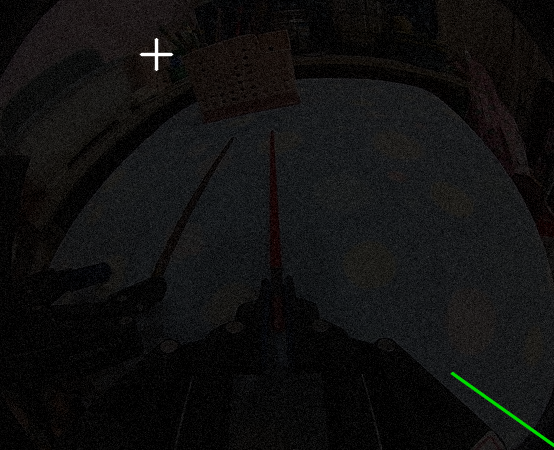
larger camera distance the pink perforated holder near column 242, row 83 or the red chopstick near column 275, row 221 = pink perforated holder
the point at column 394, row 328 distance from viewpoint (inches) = 4
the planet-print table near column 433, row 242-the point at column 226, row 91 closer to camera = planet-print table near column 433, row 242
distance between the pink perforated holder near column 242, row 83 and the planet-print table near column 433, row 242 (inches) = 14
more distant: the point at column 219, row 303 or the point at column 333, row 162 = point at column 333, row 162
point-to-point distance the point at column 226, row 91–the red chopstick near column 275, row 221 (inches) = 11
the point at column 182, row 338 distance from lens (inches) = 5
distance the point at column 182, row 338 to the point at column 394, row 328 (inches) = 5
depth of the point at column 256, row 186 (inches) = 8
